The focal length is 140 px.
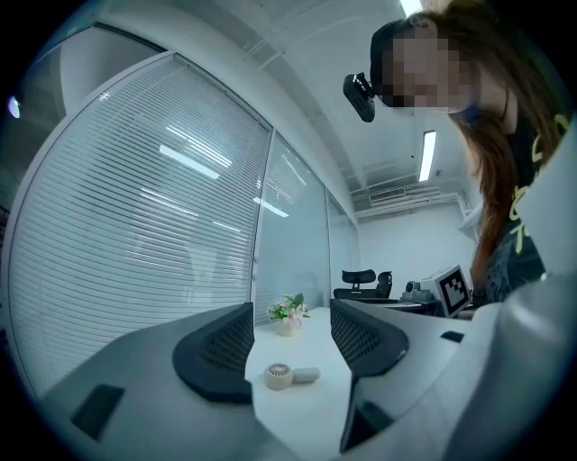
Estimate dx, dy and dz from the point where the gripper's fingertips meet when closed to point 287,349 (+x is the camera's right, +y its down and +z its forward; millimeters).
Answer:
(-21, 399, 313)

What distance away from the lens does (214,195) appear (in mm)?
602

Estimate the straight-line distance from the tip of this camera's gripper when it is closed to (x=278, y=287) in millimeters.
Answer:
789

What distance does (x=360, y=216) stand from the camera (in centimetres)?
345.9

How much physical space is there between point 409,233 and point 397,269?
991 millimetres

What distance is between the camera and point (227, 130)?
2.315 feet

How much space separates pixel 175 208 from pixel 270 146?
874 mm

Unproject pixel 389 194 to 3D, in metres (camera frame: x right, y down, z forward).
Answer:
(2.350, -0.901, 2.771)

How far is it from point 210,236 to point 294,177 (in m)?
0.94

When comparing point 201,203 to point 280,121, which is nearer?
point 201,203

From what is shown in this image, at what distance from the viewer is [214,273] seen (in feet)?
1.78

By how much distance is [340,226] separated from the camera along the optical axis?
2165mm

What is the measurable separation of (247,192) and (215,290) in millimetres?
560

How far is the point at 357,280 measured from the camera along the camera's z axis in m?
1.21

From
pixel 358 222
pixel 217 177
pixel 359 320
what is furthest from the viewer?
pixel 358 222

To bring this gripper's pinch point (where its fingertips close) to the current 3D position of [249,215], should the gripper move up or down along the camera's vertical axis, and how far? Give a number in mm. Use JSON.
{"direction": "up", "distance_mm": 146}

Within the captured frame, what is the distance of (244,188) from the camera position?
0.76 meters

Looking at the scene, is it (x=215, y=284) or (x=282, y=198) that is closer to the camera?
(x=215, y=284)

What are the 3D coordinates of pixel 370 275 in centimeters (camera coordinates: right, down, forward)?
(76.3, 41.3, 114.9)

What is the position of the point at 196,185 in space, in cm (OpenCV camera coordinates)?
(-43.1, -21.4, 53.2)

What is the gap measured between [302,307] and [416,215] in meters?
4.02

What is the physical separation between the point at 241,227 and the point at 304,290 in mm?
726

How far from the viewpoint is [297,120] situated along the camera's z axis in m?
1.53

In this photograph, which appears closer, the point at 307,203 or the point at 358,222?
the point at 307,203

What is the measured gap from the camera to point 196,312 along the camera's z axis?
43.6 cm

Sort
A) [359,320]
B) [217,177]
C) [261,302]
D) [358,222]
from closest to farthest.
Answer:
[359,320] < [217,177] < [261,302] < [358,222]

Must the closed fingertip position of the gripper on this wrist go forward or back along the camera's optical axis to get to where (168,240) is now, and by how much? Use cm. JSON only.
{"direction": "forward", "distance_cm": 30.3}
